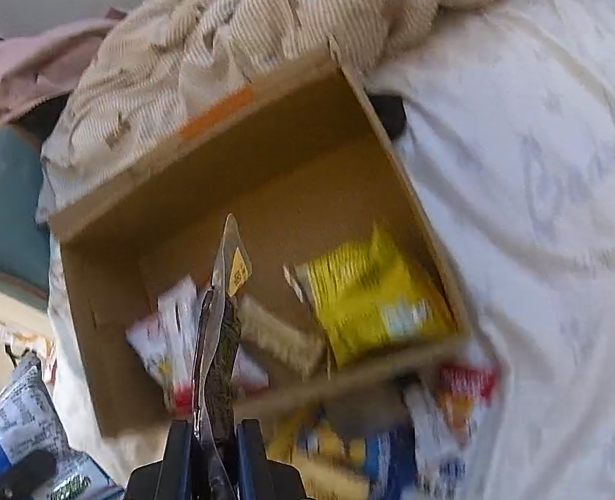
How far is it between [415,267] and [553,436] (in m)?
0.15

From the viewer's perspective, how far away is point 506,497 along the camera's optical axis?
0.20m

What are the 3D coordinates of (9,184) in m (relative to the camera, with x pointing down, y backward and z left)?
(-0.161, -0.656, 0.577)

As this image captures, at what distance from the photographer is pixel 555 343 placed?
0.23m

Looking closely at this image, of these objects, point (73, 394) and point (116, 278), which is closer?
point (116, 278)

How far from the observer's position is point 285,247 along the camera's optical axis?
346mm

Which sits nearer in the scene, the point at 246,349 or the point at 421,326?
the point at 421,326

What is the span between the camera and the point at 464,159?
1.103ft

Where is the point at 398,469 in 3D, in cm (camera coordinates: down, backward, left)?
(13.5, -23.1, -6.5)

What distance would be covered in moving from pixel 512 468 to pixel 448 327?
10.2 centimetres

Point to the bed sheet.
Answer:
[596, 286]

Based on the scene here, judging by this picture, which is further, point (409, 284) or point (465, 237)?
point (465, 237)

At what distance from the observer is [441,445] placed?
0.741ft

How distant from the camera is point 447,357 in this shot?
269 millimetres

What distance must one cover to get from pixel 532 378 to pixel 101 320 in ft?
1.13

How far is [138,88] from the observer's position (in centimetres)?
64.0

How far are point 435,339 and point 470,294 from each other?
44mm

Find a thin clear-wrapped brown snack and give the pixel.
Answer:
(218, 339)

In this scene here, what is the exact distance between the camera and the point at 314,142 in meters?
0.32
